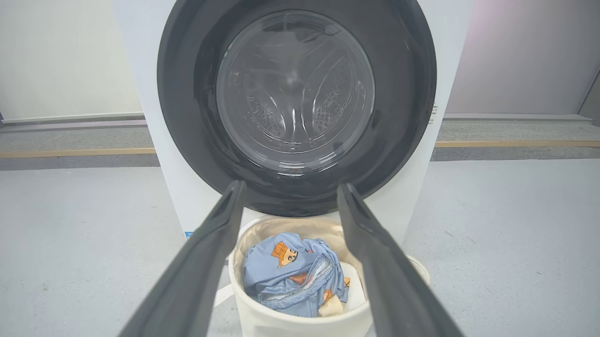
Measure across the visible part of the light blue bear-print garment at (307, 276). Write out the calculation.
Real size ≈ 20.3 cm
Opposite edges: (244, 263), (344, 285)
Size in pixels = √((344 − 244)² + (285 − 263)²) = 102 px
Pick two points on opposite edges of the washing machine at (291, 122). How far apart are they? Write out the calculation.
Real size ≈ 58.8 cm
Opposite edges: (147, 122), (440, 122)
Size in pixels = 440 − 147 = 293 px
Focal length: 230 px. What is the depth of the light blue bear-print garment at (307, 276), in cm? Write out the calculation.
Depth = focal length × real size ÷ size in pixels = 230 × 20.3 ÷ 102 = 45.8 cm
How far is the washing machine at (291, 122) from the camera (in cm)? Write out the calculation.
Depth = focal length × real size ÷ size in pixels = 230 × 58.8 ÷ 293 = 46.2 cm
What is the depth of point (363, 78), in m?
0.419
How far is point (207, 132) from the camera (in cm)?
45.2
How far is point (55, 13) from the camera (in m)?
1.008
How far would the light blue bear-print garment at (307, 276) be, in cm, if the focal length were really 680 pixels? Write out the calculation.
Depth = focal length × real size ÷ size in pixels = 680 × 20.3 ÷ 102 = 135.3 cm
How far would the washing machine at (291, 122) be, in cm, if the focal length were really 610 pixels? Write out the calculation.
Depth = focal length × real size ÷ size in pixels = 610 × 58.8 ÷ 293 = 122.4 cm
